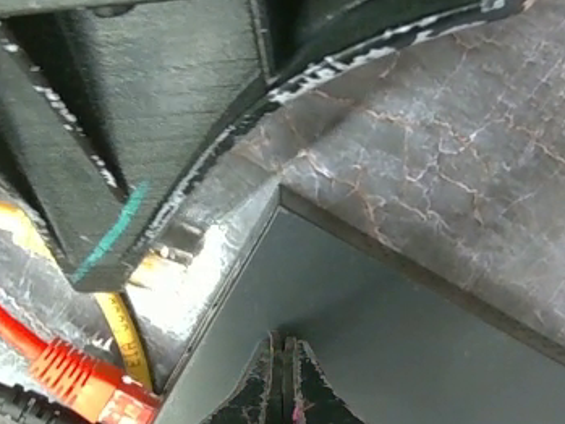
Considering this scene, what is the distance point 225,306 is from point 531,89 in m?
0.092

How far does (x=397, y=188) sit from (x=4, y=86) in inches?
3.80

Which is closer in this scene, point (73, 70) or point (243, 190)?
point (73, 70)

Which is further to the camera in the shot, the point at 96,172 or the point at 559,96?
the point at 559,96

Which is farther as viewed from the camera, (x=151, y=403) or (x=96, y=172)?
(x=151, y=403)

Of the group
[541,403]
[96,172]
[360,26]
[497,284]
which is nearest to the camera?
[360,26]

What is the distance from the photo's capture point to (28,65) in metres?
0.104

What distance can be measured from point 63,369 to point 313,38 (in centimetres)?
11.1

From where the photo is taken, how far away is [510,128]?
0.162 m

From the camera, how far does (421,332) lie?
0.149m

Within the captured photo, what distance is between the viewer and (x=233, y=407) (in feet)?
0.331

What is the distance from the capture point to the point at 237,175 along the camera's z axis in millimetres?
167

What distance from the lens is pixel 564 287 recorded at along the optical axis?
173 millimetres

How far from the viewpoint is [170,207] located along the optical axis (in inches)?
5.07

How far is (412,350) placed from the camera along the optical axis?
0.493 ft

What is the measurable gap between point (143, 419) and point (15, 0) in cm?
11.0

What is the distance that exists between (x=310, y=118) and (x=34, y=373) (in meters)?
0.096

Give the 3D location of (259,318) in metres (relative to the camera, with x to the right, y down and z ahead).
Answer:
(-0.005, 0.025, 0.149)

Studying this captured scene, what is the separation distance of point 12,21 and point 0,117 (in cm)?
2.7

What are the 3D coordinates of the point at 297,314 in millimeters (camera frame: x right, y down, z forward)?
(3, 24, 148)

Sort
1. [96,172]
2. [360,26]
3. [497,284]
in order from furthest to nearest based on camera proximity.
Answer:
[497,284] > [96,172] > [360,26]

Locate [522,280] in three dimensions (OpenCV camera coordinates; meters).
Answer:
(0.066, 0.019, 0.173)

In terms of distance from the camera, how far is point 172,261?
175 mm
